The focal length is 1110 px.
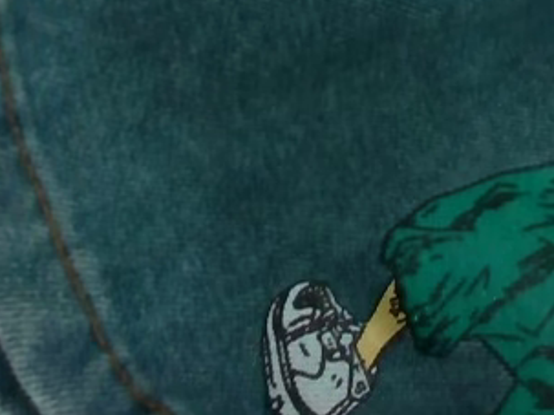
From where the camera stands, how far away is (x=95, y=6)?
19.1cm

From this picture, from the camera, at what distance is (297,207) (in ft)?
0.674

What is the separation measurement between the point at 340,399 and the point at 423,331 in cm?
2.1

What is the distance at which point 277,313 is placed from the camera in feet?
0.661

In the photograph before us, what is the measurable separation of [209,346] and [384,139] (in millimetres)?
52

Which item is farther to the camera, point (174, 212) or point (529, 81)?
point (529, 81)

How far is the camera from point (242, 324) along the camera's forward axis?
0.653 ft

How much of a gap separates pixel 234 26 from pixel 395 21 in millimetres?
34

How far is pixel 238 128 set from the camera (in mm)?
202

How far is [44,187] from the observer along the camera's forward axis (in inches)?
7.33

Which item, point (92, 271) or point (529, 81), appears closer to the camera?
point (92, 271)

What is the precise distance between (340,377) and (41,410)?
0.176 ft

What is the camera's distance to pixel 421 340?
212mm

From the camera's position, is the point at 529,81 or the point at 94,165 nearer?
the point at 94,165

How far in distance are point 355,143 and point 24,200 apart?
63 millimetres

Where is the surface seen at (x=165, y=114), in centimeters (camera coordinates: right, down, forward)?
(-2.0, -1.6, 19.6)

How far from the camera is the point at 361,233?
0.210m

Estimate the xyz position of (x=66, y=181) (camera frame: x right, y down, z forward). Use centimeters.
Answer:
(-3.5, -0.4, 18.8)

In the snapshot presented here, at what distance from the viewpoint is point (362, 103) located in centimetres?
21.2

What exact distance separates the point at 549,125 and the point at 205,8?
0.078 m

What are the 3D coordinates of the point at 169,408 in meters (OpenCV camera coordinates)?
(-0.018, 0.034, 0.192)
